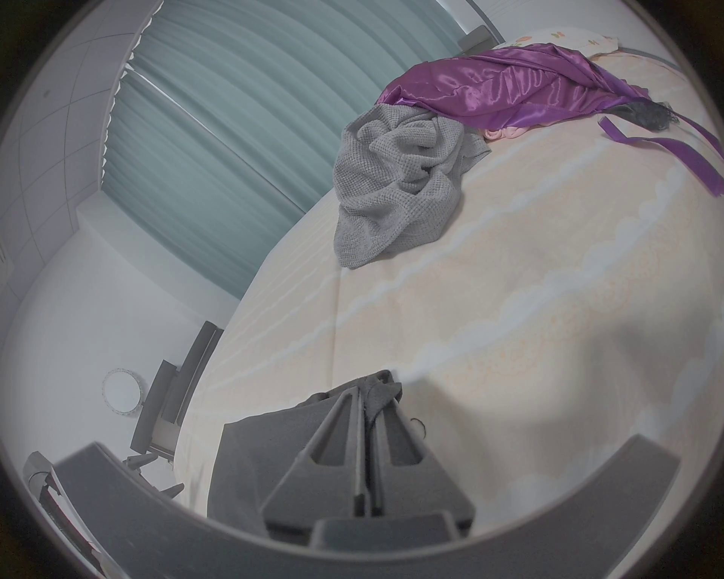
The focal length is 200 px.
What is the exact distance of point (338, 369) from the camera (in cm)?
15.2

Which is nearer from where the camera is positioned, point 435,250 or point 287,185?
point 435,250

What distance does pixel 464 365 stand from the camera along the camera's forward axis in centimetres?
8.8

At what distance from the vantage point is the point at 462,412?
75mm

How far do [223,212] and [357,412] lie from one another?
1987mm

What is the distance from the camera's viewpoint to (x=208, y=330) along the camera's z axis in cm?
188.3

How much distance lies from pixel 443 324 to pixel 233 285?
2.567 metres

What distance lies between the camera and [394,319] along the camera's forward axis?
5.52 inches

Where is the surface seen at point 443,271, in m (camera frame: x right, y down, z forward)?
(0.058, -0.013, 0.133)

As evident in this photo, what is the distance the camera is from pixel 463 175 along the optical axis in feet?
0.610

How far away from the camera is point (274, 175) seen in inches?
49.47

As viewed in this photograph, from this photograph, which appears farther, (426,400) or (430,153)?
(430,153)

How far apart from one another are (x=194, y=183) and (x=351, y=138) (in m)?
1.938

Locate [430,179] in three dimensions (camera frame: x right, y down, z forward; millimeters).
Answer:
(61, -98, 155)

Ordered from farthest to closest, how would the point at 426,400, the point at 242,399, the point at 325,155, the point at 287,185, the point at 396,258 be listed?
the point at 287,185
the point at 325,155
the point at 242,399
the point at 396,258
the point at 426,400

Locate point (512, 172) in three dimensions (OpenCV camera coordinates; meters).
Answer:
(0.138, -0.107, 0.134)

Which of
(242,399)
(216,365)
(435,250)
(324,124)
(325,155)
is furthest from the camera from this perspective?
(325,155)

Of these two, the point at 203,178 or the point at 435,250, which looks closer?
the point at 435,250

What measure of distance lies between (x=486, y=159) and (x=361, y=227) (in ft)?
0.545

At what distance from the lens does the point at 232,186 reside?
1289 mm

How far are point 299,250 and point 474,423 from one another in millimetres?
555

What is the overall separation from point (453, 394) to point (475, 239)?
0.345 ft

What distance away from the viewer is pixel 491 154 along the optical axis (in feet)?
0.560
